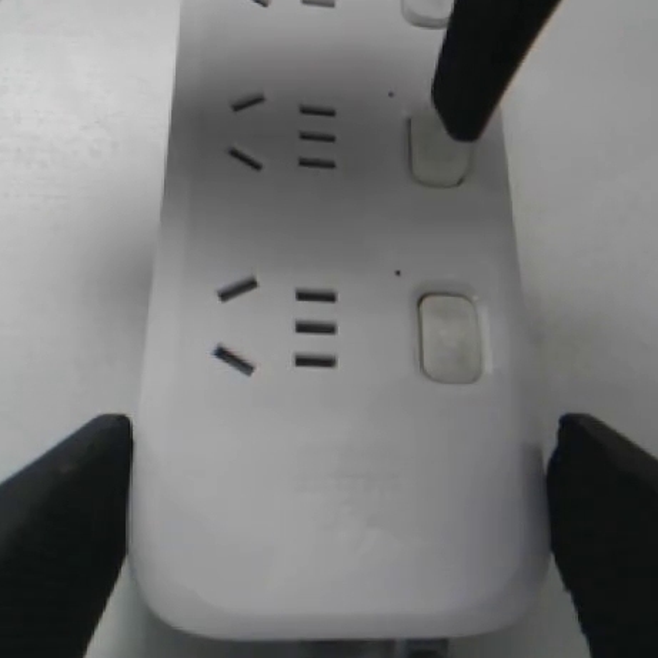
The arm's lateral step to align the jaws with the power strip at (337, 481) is 0.2 centimetres left.
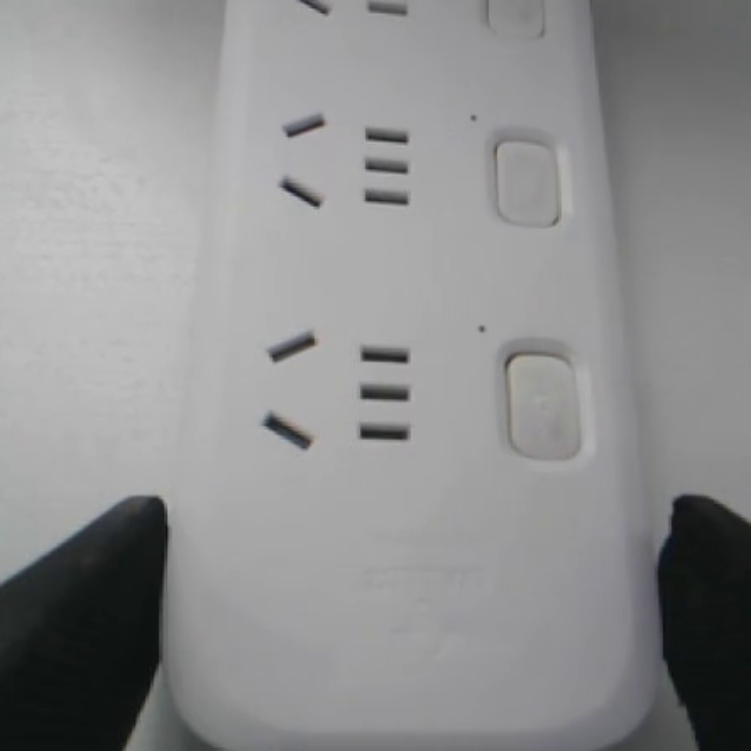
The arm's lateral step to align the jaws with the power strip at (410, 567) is 0.2 centimetres left.
